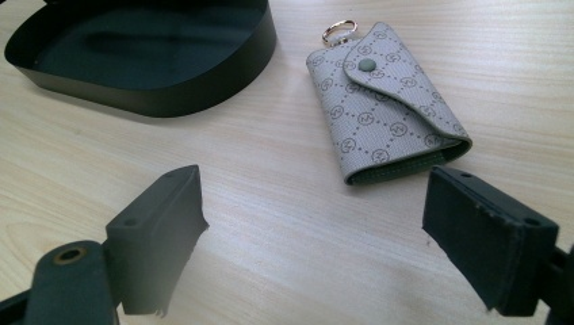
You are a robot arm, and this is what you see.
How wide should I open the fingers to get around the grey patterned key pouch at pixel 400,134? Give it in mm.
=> 59 mm
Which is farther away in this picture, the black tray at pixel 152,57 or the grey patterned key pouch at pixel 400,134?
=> the black tray
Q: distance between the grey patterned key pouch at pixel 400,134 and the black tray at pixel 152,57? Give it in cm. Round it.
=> 24 cm
